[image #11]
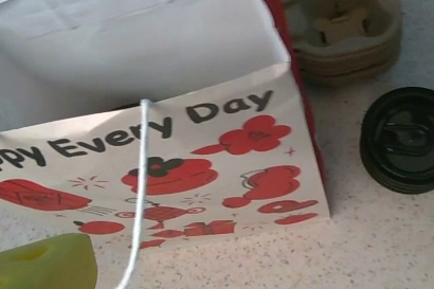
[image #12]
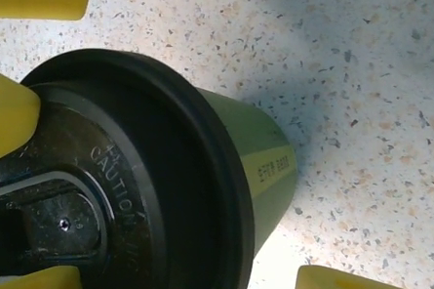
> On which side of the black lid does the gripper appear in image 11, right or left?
Left.
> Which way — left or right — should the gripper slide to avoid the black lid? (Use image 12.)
Right.
